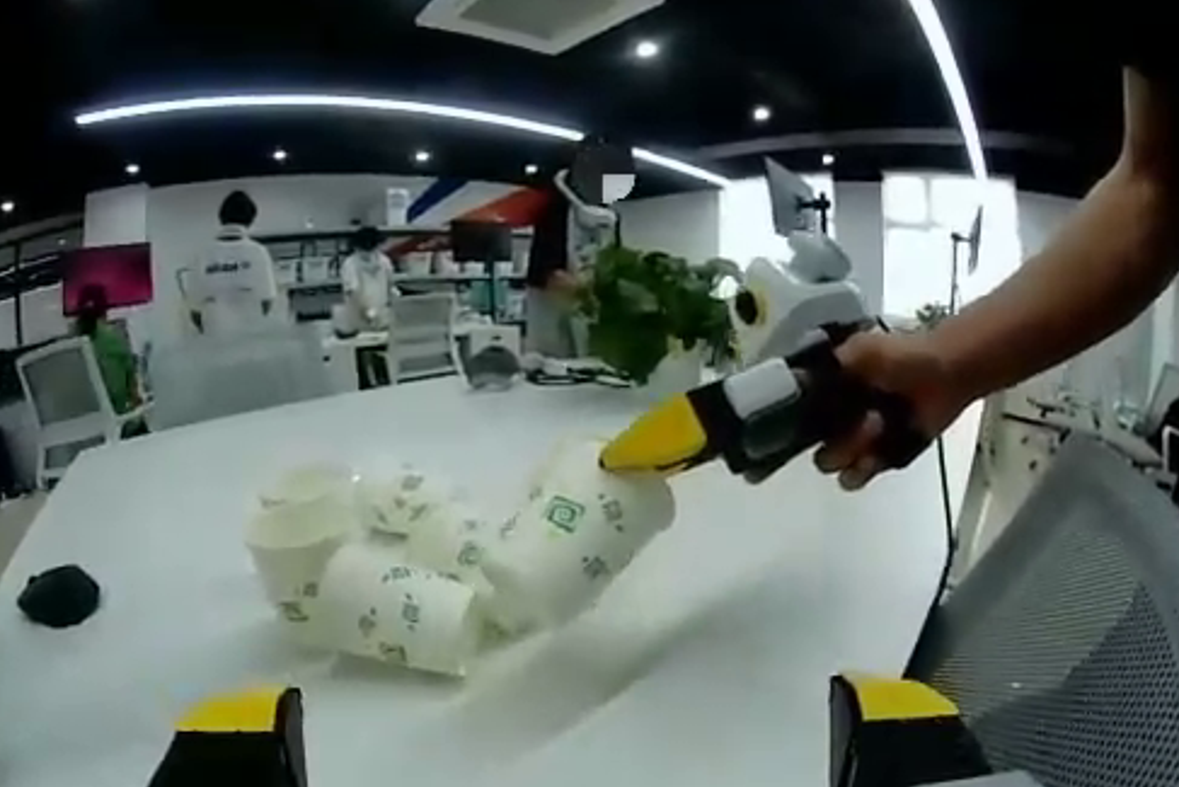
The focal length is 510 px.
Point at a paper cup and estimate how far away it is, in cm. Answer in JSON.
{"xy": [587, 521], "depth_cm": 23.1}
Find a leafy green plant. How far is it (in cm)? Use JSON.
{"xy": [645, 303], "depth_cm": 82.5}
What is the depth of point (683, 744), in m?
0.223
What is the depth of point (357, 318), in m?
3.964
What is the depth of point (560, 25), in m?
2.127
